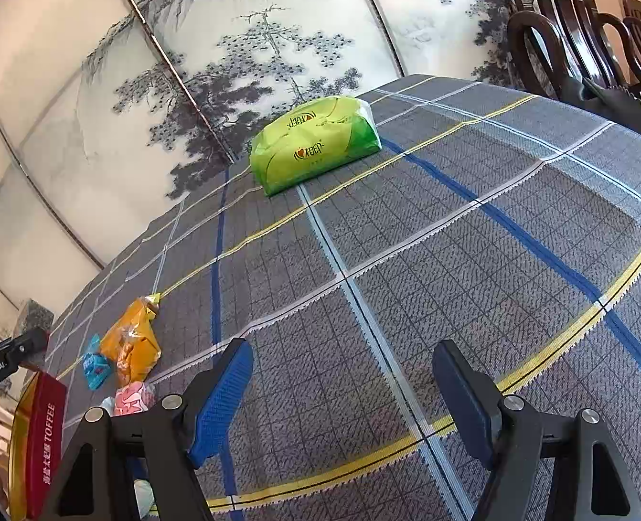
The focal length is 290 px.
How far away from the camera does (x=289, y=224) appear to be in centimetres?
26.3

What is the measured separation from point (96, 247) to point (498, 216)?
89.1cm

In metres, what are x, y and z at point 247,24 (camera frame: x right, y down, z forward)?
(-0.169, -0.511, 0.472)

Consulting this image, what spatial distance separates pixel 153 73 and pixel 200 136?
19.7cm

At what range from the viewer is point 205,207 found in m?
0.412

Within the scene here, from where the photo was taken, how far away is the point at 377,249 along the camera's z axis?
0.626ft

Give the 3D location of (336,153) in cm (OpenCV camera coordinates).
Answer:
(1.5, -10.8, 28.3)

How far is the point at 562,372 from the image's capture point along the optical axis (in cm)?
8.6

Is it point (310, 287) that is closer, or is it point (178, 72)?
point (310, 287)

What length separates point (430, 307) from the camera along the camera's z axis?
144mm

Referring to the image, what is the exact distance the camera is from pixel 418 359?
0.418 ft

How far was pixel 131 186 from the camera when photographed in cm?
59.6

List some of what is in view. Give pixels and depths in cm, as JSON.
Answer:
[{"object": "green tissue pack", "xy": [314, 146], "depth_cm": 27.9}]

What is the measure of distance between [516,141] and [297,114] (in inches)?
9.14

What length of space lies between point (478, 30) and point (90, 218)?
4.010ft

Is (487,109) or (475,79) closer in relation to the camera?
(487,109)

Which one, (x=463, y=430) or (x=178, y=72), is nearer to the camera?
(x=463, y=430)

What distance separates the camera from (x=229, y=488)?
116 mm
